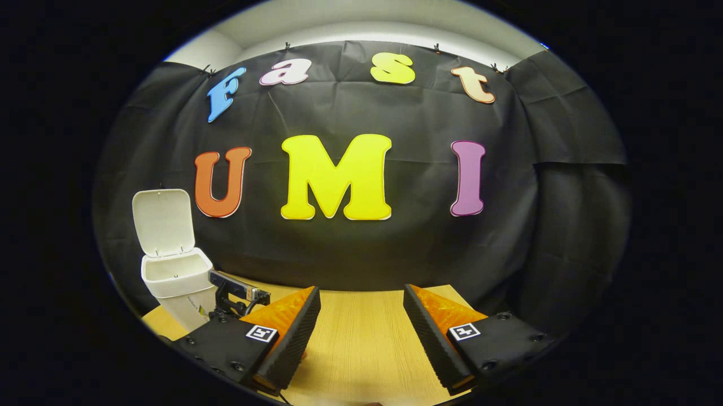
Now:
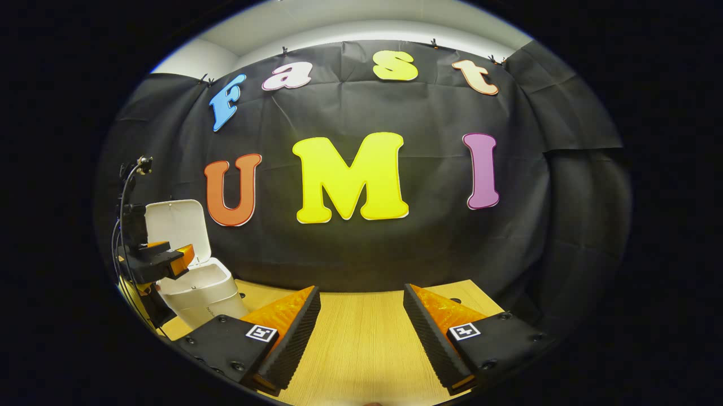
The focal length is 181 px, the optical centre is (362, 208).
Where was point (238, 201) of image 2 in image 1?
[225, 193]
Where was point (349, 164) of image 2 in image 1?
[336, 164]
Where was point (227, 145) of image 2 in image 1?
[219, 137]
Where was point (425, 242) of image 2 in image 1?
[405, 244]
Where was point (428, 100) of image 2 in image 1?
[421, 104]
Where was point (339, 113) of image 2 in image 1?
[332, 112]
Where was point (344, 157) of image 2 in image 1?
[332, 156]
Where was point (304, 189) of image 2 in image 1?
[290, 185]
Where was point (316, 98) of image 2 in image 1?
[311, 96]
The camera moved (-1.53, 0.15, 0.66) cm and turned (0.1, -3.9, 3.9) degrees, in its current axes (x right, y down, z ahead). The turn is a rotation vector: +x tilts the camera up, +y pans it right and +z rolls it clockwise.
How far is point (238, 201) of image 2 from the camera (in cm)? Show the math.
Same point in image 1: (225, 193)
Lens distortion: too large to triangulate
Estimated depth ≈ 58.3 cm
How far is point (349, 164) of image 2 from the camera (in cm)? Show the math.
Same point in image 1: (336, 164)
Lens distortion: too large to triangulate
Estimated depth ≈ 53.9 cm
